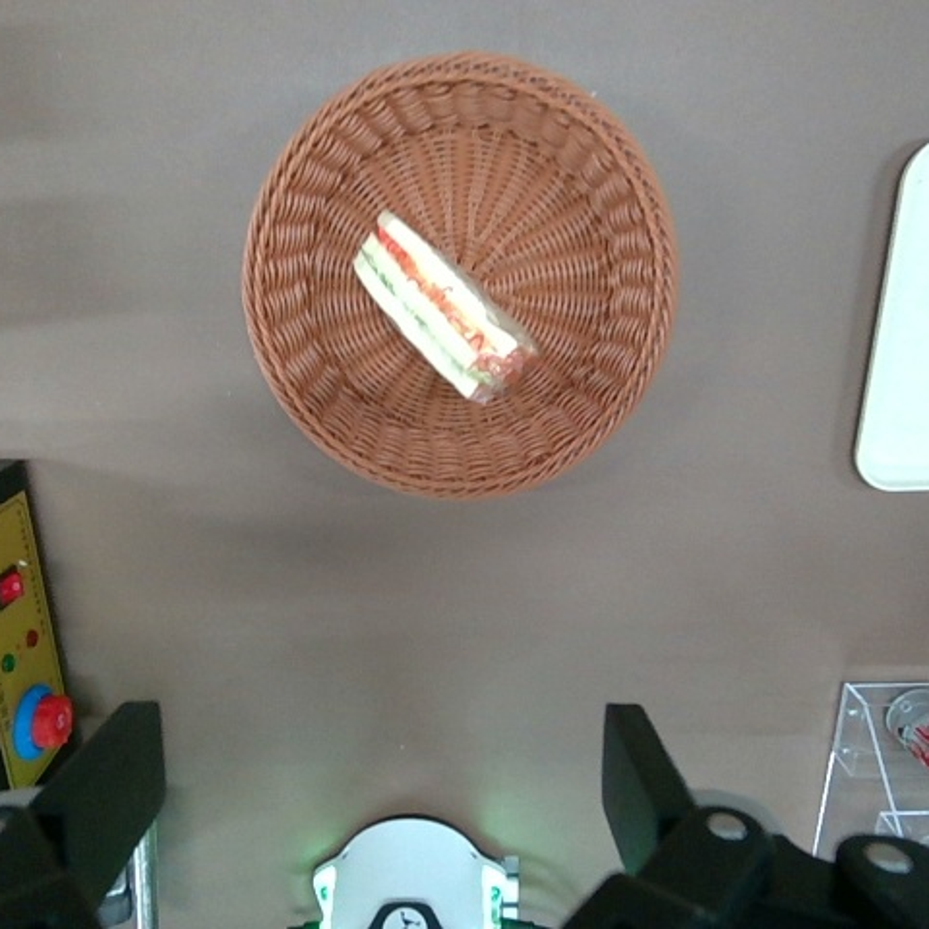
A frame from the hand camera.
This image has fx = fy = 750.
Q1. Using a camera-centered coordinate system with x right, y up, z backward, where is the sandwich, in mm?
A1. (0, 102, -472)

